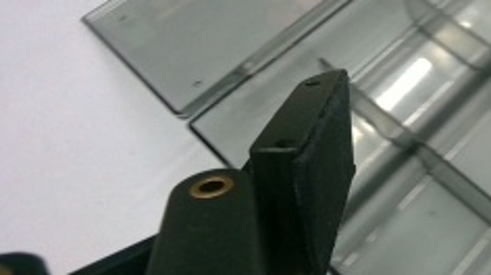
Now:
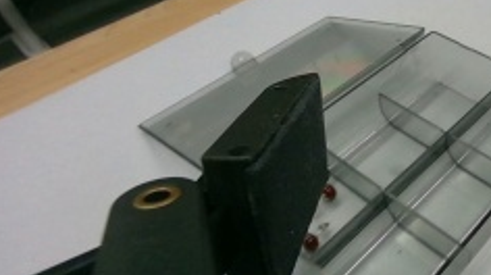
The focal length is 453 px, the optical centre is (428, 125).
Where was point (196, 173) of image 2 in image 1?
[164, 91]
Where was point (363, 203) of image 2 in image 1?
[385, 142]
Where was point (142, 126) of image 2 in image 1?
[86, 19]
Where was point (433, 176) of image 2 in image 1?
[475, 108]
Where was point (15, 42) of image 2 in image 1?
out of view
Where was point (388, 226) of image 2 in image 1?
[418, 177]
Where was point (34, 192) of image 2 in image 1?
out of view
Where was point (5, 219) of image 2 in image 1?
out of view
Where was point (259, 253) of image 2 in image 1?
on the gripper
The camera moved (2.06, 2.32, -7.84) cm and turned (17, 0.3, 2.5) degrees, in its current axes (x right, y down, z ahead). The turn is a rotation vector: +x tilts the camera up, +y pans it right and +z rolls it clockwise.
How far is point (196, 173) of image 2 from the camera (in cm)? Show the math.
In image 1: (164, 91)
Lens distortion: small
Corrected for the turn = (164, 91) rotated by (-17, -0.3, -2.5) degrees = (156, 239)
Disparity in y = 239 - 173 = 66 px
Pixels from centre = 239 - 125 = 114 px
Depth = (focal length · move down - pixels from centre · move ahead) / disparity = (453 · 2.32 - 114 · (-7.84)) / 66 = (1050.96 - (-893.76)) / 66 = 1944.72 / 66 = 29.5 cm
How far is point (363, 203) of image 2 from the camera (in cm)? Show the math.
In image 1: (385, 142)
Lens distortion: small
Corrected for the turn = (385, 142) rotated by (-17, -0.3, -2.5) degrees = (384, 284)
Disparity in y = 284 - 203 = 81 px
Pixels from centre = 284 - 125 = 159 px
Depth = (focal length · move down - pixels from centre · move ahead) / disparity = (453 · 2.32 - 159 · (-7.84)) / 81 = (1050.96 - (-1246.56)) / 81 = 2297.52 / 81 = 28.4 cm
